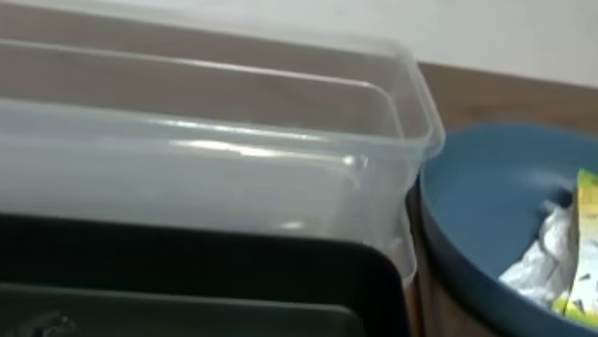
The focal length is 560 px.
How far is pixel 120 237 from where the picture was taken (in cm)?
29.7

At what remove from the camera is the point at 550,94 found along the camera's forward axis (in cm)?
58.6

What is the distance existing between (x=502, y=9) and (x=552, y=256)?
13.17 inches

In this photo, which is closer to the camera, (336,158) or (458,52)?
(336,158)

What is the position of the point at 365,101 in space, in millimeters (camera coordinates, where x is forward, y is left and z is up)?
(397, -48, 48)

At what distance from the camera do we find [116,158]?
27.6 centimetres

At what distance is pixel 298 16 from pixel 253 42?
234 millimetres

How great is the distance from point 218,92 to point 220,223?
12.7cm

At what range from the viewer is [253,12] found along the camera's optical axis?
0.598 metres

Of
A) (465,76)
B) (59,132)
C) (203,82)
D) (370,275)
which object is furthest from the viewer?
(465,76)

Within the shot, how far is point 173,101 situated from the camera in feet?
1.346

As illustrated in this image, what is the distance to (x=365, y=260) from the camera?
300 mm

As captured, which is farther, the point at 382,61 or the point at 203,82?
the point at 203,82

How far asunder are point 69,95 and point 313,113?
17.4 cm

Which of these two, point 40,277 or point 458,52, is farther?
point 458,52

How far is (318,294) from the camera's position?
315 mm

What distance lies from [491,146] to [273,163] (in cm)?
20.3

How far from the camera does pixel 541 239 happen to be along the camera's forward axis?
0.353 metres

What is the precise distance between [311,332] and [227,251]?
6.2cm

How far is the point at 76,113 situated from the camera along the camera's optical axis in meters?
0.258

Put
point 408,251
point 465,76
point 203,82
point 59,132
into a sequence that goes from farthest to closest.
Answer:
1. point 465,76
2. point 203,82
3. point 408,251
4. point 59,132

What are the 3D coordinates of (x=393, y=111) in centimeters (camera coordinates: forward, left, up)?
(36.6, -6.2, 3.8)

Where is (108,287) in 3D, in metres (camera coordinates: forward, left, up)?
(0.308, 0.100, -0.063)
